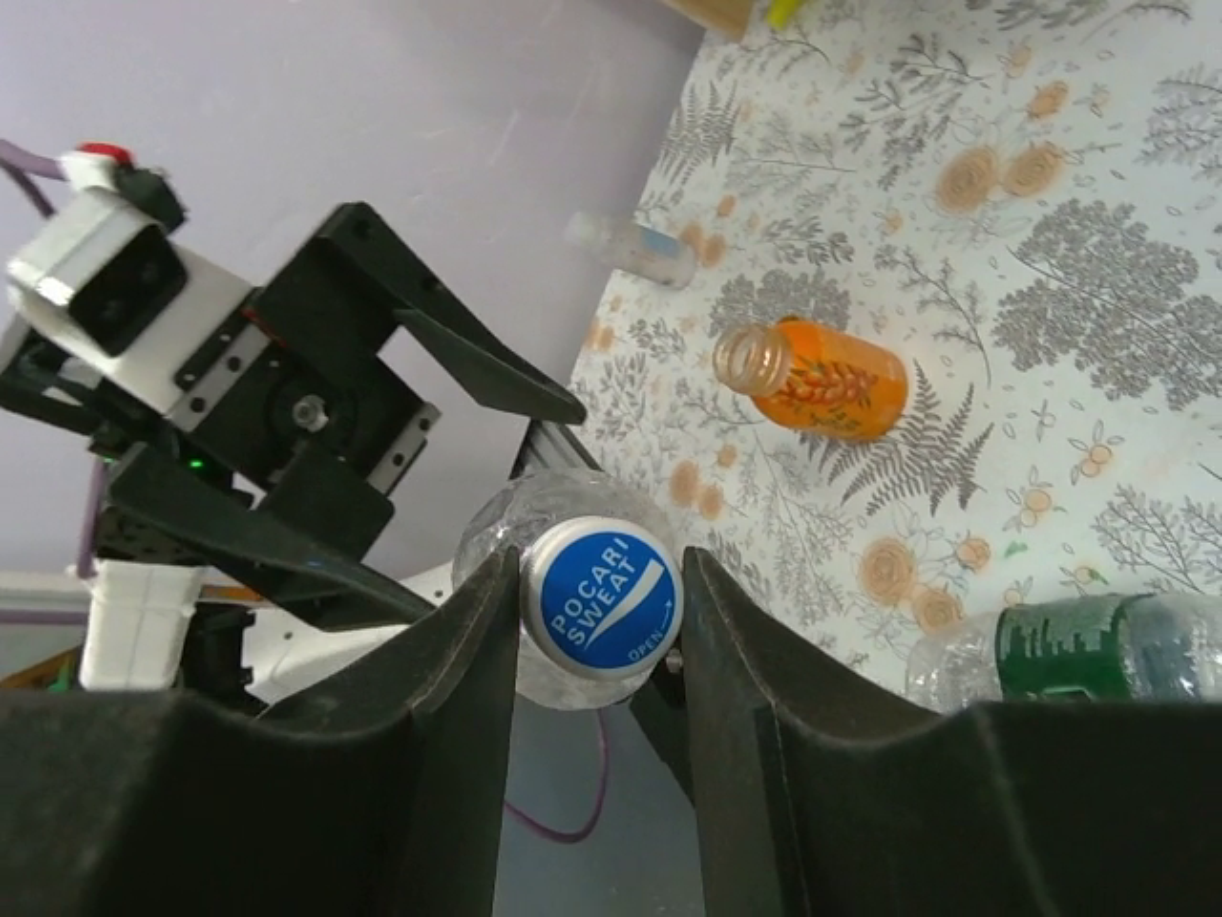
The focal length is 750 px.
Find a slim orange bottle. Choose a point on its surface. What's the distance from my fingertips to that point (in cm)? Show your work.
Where the fingertips would meet: pixel (604, 563), depth ≈ 14.9 cm
Slim orange bottle: pixel (816, 381), depth ≈ 41.7 cm
Ahead = object depth - fingertip depth = 41.7 - 14.9 = 26.8 cm
Right of the fingertips ≈ 11.5 cm
Down from the fingertips ≈ -6.7 cm
Distance = sqrt(ahead^2 + right^2 + down^2) = sqrt(26.8^2 + 11.5^2 + (-6.7)^2) = 29.9 cm
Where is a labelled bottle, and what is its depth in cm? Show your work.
Pixel: (631, 247)
Edge pixels: (570, 224), (693, 272)
Apparent size = sqrt((693 - 570)^2 + (272 - 224)^2) = 132 px
Real size ≈ 11.8 cm
Depth = focal length * real size / apparent size = 750 * 11.8 / 132 = 67.0 cm
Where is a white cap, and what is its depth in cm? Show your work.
Pixel: (600, 581)
Edge pixels: (602, 518), (602, 679)
Apparent size = 679 - 518 = 161 px
Real size ≈ 3.0 cm
Depth = focal length * real size / apparent size = 750 * 3.0 / 161 = 14.0 cm
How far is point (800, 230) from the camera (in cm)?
55.8
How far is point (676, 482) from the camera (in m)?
0.639
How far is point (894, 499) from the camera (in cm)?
45.1
